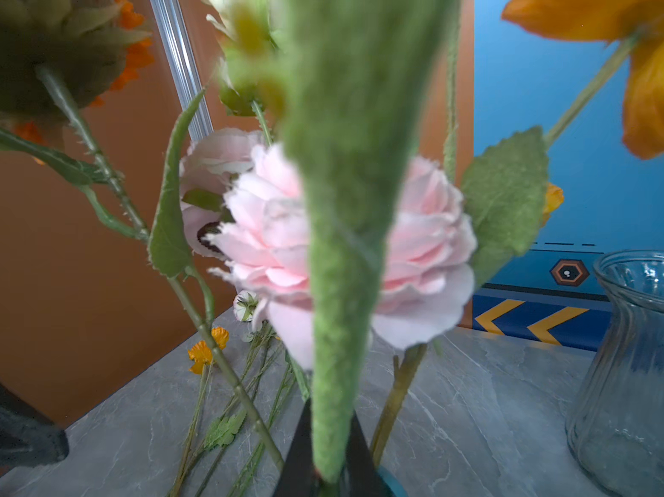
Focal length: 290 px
If you set aside whichever of the green stem at x=626, y=43 and the vase at x=640, y=423 is farther from the camera, is the green stem at x=626, y=43 what remains?
(1) no
(2) yes
2
Moving your eyes downward from the top of the picture, which do you hit first: the green stem at x=626, y=43 or the vase at x=640, y=423?
(1) the green stem
(2) the vase
1
For the green stem at x=626, y=43 to come late in a sideways sweep across the picture, which side should the sweep start on, right or left?
(1) right
(2) left
2
